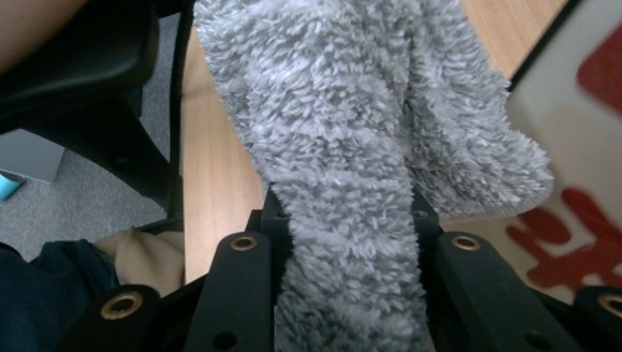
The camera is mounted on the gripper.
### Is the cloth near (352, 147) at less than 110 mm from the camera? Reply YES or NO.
YES

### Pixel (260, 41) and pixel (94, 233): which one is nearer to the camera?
pixel (260, 41)

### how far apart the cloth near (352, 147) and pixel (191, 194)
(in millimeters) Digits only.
236

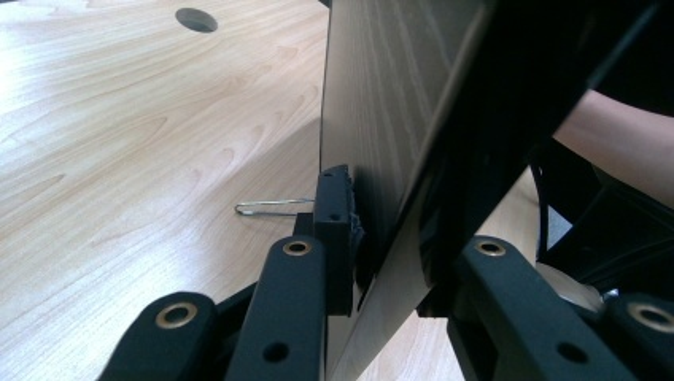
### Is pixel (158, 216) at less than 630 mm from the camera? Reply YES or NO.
YES

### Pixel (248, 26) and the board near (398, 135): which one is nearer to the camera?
board near (398, 135)

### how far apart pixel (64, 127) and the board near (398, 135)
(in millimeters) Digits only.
309

